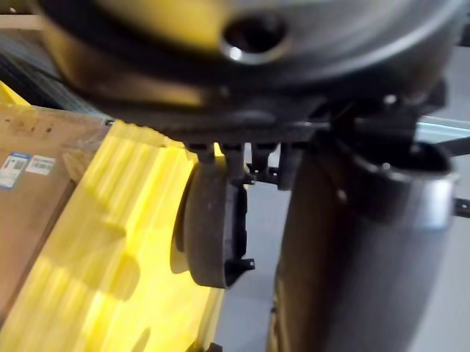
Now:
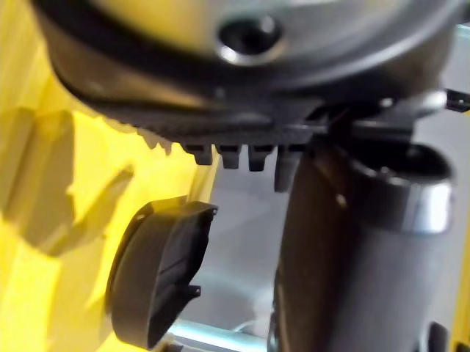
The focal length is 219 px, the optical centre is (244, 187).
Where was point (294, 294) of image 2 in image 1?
on the gripper
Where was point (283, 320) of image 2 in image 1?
on the gripper
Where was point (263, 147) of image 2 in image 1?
on the gripper
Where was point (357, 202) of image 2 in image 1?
on the gripper
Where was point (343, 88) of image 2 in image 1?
on the gripper
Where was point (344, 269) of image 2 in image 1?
on the gripper
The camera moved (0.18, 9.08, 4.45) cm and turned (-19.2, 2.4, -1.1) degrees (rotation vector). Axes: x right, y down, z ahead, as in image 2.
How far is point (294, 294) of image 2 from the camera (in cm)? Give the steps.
Match in image 1: it moves with the camera, so can't triangulate
Depth ≈ 6.5 cm
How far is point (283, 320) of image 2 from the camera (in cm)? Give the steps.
Match in image 1: it moves with the camera, so can't triangulate
Depth ≈ 7.1 cm
